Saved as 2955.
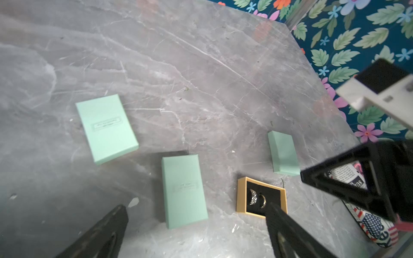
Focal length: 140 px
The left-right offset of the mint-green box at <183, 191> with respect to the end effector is 0.8 inches to the left.
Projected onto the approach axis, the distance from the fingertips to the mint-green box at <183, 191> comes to 2.7 inches.
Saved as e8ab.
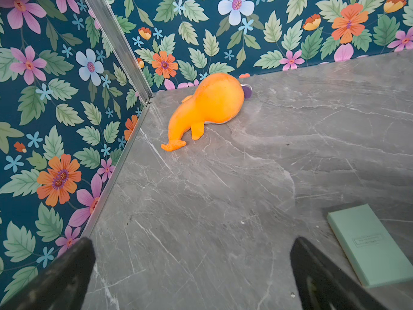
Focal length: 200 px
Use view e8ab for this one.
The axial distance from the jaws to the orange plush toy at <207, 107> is 14.7 inches.
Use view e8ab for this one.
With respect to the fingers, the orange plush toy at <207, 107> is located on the right.
